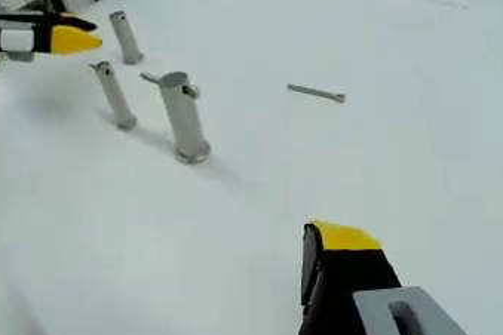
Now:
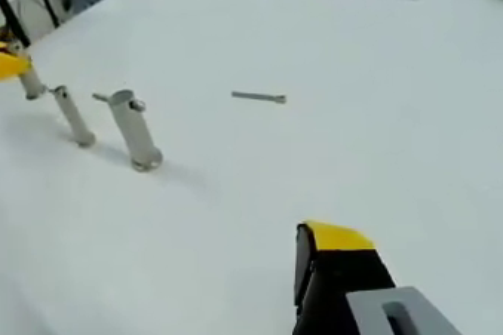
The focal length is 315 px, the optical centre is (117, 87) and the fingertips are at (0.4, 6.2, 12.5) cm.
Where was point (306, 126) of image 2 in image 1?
[357, 128]
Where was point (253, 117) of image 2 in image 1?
[309, 115]
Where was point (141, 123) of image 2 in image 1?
[193, 111]
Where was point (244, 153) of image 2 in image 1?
[298, 153]
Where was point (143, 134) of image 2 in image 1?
[193, 122]
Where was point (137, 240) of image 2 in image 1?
[176, 242]
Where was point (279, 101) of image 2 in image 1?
[338, 100]
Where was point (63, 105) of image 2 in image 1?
[104, 83]
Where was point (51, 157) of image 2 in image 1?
[87, 138]
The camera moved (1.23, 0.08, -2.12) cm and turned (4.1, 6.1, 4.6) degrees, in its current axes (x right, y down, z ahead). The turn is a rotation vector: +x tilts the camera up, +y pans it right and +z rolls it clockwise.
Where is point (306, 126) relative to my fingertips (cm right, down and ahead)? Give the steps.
Same point in image 1: (357, 128)
Lens distortion: too large to triangulate
Depth: about 21.1 cm
Right of the camera: about 14.6 cm
Down from the camera: about 3.0 cm
From the fingertips = (right, down, depth) - fingertips = (14.6, 3.0, 21.1) - (0.4, 6.2, 12.5) = (14.2, -3.2, 8.6) cm
Is that point where the fingertips would close? no
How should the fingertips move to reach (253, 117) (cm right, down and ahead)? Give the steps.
Same point in image 1: (309, 115)
Lens distortion: too large to triangulate
Depth: about 24.5 cm
Right of the camera: about 11.3 cm
Down from the camera: about 2.5 cm
From the fingertips = (right, down, depth) - fingertips = (11.3, 2.5, 24.5) - (0.4, 6.2, 12.5) = (10.9, -3.7, 12.0) cm
Is that point where the fingertips would close? no
